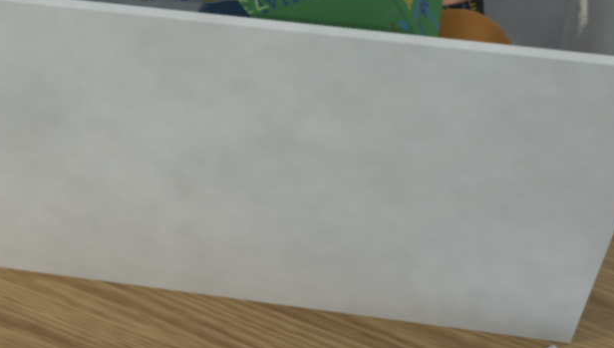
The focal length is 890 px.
depth of the spot at (63, 55) ... 407 mm
depth to the spot at (446, 31) ... 484 mm
z offset the spot at (50, 257) from the spot at (96, 63) ... 139 mm
